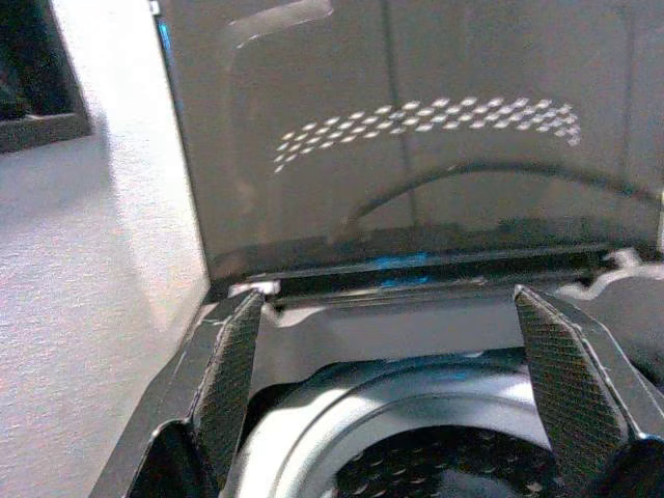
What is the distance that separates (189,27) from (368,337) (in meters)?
0.33

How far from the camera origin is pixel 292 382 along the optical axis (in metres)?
0.46

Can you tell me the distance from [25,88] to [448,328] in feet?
1.65

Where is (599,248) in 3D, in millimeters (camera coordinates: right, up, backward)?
(251, -1, -398)

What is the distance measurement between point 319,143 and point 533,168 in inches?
7.73

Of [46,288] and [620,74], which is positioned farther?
[46,288]

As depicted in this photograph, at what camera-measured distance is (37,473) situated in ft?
1.24

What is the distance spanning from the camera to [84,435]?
1.419 ft

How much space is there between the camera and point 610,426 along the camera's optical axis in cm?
6.7

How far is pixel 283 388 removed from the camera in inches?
18.03

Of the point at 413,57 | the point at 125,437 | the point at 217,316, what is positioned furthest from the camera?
the point at 413,57

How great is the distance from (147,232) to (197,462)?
0.55 metres

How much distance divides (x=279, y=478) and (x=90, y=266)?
31.1 cm

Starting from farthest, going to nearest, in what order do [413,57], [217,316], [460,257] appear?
1. [460,257]
2. [413,57]
3. [217,316]

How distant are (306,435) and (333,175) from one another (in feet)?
0.88

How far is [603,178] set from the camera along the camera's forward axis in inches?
15.15

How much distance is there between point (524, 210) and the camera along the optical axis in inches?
15.71

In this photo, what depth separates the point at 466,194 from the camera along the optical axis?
0.39 metres

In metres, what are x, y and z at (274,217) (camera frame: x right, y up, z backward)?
(-0.057, 0.029, -0.404)

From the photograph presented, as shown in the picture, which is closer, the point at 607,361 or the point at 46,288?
the point at 607,361

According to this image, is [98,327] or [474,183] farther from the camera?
[98,327]

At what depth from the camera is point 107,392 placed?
476 millimetres

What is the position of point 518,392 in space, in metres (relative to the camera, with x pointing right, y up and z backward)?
(0.212, -0.167, -0.484)
